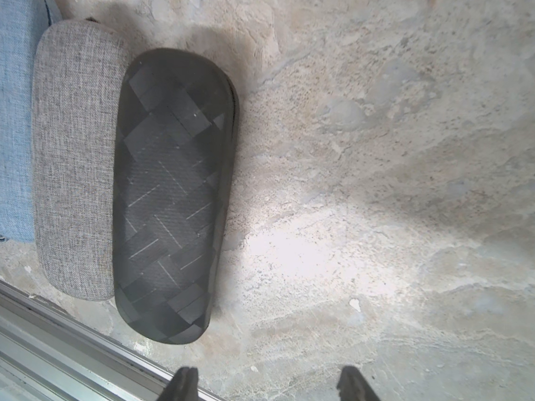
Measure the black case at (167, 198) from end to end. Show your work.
Physical size ~ 15.5 cm
Opposite edges: (149, 338), (186, 52)
Apparent size = sqrt((186 - 149)**2 + (338 - 52)**2) = 288 px
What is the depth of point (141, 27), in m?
0.190
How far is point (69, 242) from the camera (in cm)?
19.6
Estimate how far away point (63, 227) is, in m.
0.194
